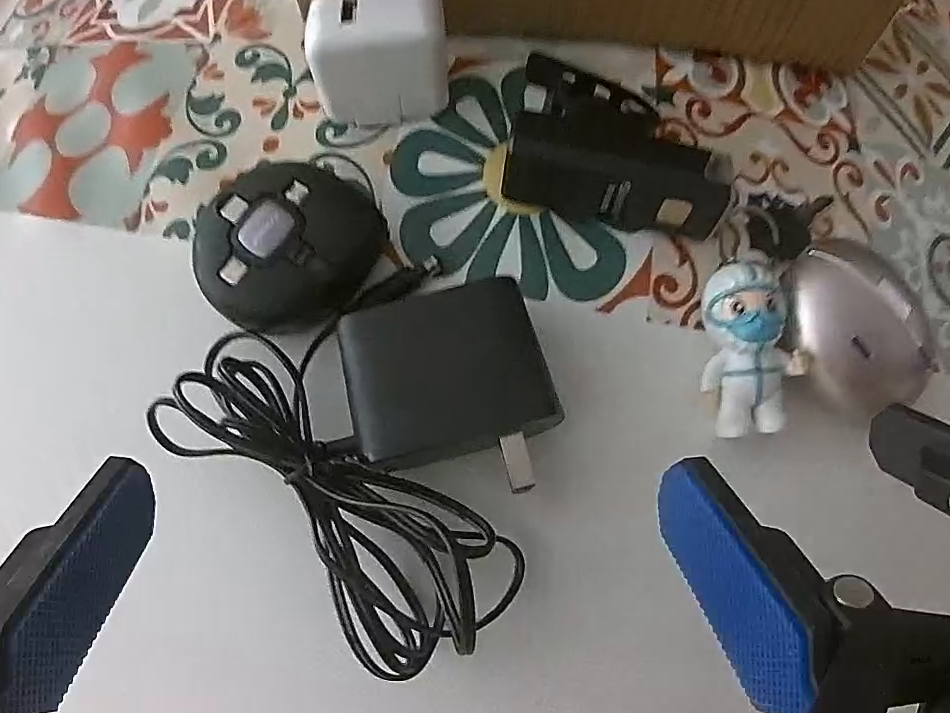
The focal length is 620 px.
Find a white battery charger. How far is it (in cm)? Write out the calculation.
Location: (376, 39)
Edge pixels: (307, 60), (446, 49)
Size in pixels = sqrt((446 - 307)^2 + (60 - 49)^2) = 139 px
True size: about 4.4 cm
Distance from the camera = focal length * true size / size in pixels = 620 * 4.4 / 139 = 19.6 cm
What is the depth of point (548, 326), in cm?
18.6
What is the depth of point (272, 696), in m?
0.154
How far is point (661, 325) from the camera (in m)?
0.183
